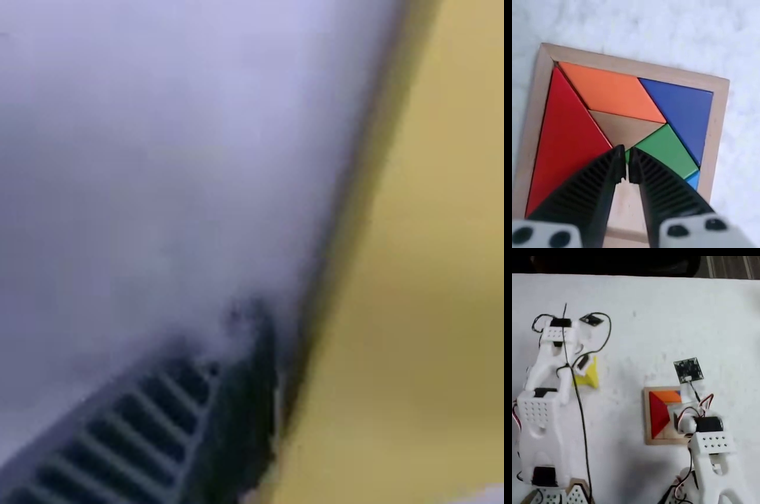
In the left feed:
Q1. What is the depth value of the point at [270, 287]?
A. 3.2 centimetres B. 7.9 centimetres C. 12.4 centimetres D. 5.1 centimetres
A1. C. 12.4 centimetres

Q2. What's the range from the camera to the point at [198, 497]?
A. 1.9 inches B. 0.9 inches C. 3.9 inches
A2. C. 3.9 inches

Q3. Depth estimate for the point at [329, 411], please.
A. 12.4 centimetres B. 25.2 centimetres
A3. A. 12.4 centimetres

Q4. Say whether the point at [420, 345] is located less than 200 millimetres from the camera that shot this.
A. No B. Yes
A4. B. Yes

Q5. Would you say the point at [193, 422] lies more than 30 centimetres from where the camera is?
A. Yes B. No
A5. B. No

